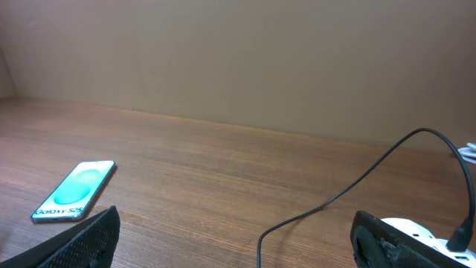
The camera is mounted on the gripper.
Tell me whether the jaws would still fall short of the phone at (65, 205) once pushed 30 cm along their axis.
No
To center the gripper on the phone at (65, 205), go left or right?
The phone at (65, 205)? left.
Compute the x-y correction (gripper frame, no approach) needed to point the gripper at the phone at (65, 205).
Move 25.2 cm left and 17.1 cm down.
